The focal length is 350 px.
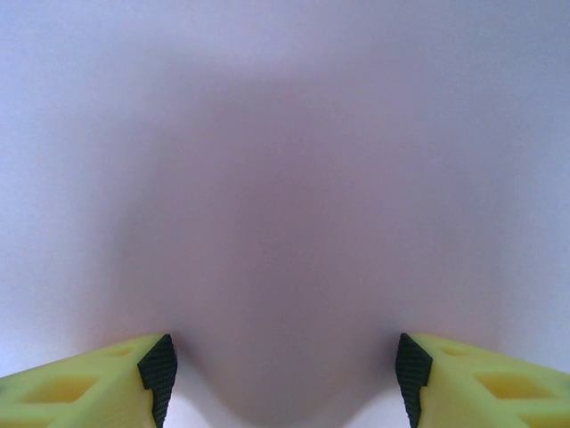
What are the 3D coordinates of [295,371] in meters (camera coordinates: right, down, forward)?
(0.003, 0.041, 0.094)

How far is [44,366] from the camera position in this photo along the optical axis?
71 millimetres

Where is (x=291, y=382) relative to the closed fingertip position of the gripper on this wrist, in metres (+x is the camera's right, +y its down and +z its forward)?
(0.001, 0.009, 0.001)

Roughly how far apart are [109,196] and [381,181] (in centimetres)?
6.7

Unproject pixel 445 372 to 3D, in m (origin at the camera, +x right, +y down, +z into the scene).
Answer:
(0.032, 0.030, 0.068)

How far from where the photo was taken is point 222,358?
0.307ft

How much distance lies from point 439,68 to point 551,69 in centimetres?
2.6

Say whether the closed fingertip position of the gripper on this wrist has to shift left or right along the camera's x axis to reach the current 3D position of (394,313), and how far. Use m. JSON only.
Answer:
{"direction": "right", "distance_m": 0.028}

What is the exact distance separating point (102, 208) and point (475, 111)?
0.306ft

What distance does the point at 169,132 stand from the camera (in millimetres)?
83

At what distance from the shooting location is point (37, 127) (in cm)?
8.3

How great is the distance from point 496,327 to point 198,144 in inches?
3.54

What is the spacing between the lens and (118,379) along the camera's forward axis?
6.6 centimetres

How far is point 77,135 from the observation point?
8.4cm

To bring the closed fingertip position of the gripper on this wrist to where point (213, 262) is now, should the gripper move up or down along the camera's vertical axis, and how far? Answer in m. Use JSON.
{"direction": "up", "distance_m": 0.024}

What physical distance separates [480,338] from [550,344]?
1.9cm

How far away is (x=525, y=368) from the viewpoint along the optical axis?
2.72 inches

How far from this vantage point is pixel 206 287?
90 mm

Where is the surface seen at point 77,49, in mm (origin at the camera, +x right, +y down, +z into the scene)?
(-48, -39, 80)

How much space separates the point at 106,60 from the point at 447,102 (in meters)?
0.080

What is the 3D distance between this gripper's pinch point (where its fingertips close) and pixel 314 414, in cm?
2.1

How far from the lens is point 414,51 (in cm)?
8.0
